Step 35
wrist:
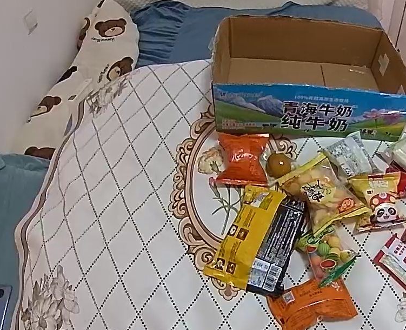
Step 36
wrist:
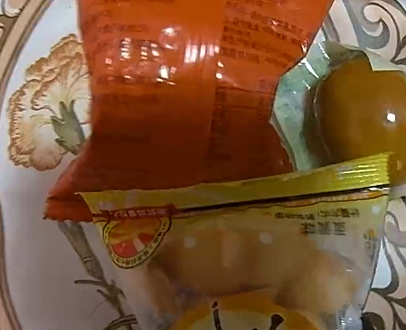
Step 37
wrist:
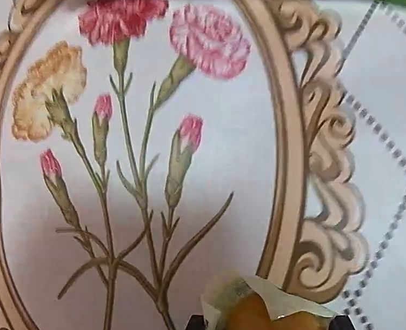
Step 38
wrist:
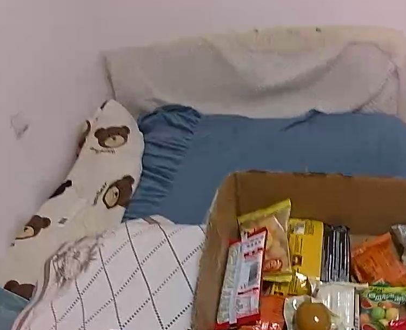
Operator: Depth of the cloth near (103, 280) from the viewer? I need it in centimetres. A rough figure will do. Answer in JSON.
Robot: {"value_cm": 47}
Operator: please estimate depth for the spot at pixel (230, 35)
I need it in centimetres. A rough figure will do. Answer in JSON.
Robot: {"value_cm": 156}
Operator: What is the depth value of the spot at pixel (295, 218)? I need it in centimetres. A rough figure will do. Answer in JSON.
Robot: {"value_cm": 46}
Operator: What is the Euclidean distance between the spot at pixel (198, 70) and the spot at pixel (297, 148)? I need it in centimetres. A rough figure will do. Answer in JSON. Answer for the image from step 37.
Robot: {"value_cm": 6}
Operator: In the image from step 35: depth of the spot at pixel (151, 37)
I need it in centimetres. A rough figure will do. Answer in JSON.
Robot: {"value_cm": 170}
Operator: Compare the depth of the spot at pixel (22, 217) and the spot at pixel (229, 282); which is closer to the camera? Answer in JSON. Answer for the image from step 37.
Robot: {"value": "spot at pixel (229, 282)"}
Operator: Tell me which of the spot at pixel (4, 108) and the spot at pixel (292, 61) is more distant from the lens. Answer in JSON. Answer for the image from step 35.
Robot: {"value": "spot at pixel (4, 108)"}
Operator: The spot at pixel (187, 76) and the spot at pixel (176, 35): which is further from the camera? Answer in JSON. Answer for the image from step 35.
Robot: {"value": "spot at pixel (176, 35)"}
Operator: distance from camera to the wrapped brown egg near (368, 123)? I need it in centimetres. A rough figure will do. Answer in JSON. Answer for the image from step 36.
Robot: {"value_cm": 8}
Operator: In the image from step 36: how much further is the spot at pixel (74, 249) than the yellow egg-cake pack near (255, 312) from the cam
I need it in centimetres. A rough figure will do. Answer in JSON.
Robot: {"value_cm": 3}
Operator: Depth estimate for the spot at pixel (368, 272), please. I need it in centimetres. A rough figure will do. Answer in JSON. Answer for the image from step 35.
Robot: {"value_cm": 37}
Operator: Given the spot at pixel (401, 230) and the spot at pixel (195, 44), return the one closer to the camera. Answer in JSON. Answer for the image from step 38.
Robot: {"value": "spot at pixel (401, 230)"}
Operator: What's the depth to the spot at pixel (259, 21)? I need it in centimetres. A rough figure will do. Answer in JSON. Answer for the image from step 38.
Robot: {"value_cm": 153}
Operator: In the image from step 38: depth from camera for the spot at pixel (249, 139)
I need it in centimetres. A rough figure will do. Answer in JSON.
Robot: {"value_cm": 146}
